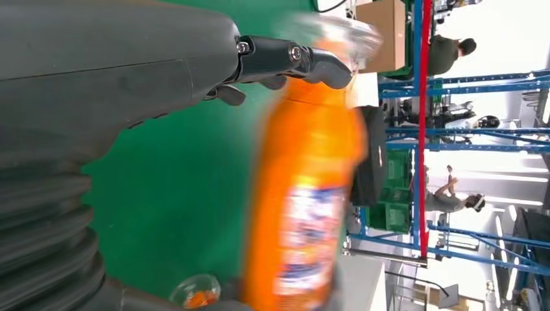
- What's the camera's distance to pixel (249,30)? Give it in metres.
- around 0.423 meters
